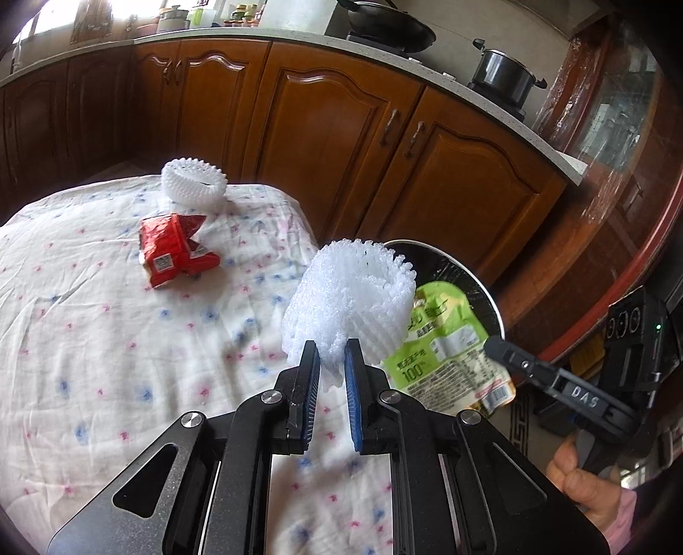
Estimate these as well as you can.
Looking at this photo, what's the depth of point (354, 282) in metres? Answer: 0.12 m
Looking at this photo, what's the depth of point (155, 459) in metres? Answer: 0.04 m
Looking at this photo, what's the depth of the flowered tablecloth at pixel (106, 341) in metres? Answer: 0.15 m
